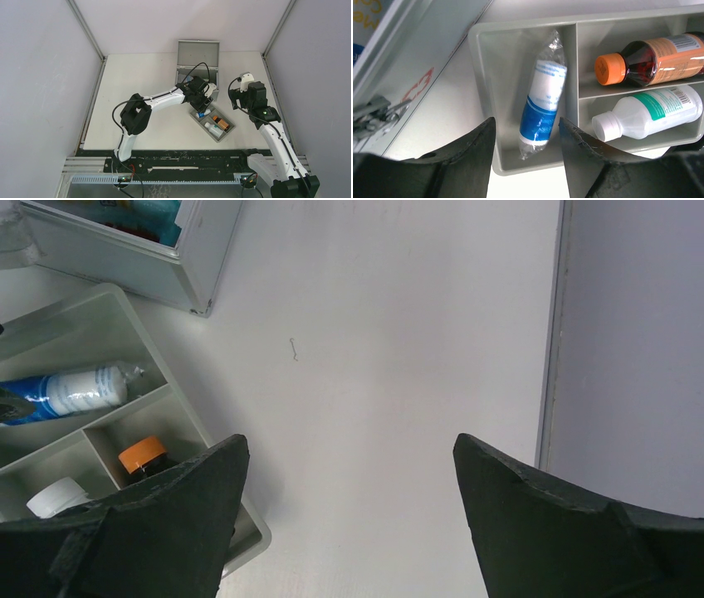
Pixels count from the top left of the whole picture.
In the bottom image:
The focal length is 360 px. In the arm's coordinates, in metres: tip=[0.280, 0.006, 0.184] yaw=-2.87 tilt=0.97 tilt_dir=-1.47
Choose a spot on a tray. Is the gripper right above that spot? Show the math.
Tray: at (66, 337)
Going straight down, the gripper lands at: (303, 430)
Offset right in the image ≈ -0.188 m
Offset up in the image ≈ 0.076 m
Image right, in the arm's axes = (cos(yaw), sin(yaw)) = (cos(-2.87), sin(-2.87)) = (-0.963, -0.268)
Image up, in the arm's axes = (-sin(yaw), cos(yaw)) = (0.268, -0.963)
Move = offset right · image right + offset up · image up = -0.188 · (-0.963, -0.268) + 0.076 · (0.268, -0.963) = (0.201, -0.023) m
Target = tip + move = (0.280, 0.006) + (0.201, -0.023) = (0.481, -0.017) m
Length of the move = √(0.201² + (-0.023)²) = 0.202 m
Lined up (within 0.02 m)? 0.202 ≥ 0.02, so no
